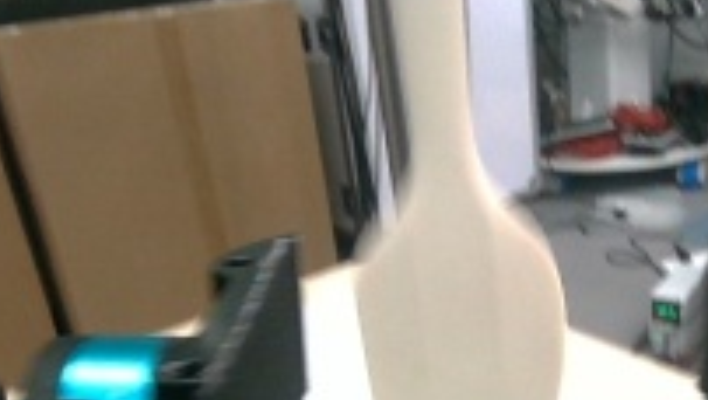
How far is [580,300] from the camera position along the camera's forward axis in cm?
217.9

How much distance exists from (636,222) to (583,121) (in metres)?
0.747

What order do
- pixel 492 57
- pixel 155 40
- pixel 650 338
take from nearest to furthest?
pixel 650 338
pixel 155 40
pixel 492 57

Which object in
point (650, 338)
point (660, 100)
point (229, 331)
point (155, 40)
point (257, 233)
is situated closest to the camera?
point (229, 331)

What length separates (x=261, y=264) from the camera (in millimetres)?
95

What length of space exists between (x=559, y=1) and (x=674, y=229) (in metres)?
1.160

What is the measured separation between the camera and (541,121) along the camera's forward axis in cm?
333.3

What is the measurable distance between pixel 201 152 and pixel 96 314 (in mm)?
519

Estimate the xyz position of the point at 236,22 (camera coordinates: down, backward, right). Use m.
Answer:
(-0.478, -2.163, -0.313)

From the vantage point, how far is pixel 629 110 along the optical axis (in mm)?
3065

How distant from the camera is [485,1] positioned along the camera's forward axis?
275.6 cm

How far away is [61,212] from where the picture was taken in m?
2.012

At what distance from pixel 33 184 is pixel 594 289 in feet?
5.143

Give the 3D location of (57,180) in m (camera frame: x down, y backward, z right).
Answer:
(-0.043, -1.998, -0.738)

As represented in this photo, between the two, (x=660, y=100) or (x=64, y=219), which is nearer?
(x=64, y=219)

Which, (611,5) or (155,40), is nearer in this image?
(155,40)

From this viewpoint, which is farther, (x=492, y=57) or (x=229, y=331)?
(x=492, y=57)

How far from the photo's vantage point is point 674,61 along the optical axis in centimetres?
356.1

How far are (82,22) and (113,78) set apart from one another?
0.148 metres

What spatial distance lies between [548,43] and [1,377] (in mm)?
2520

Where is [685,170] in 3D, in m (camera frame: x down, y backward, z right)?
(-0.121, -2.961, 1.331)

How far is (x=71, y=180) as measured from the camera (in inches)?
79.25

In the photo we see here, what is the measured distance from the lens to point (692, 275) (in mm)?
1854
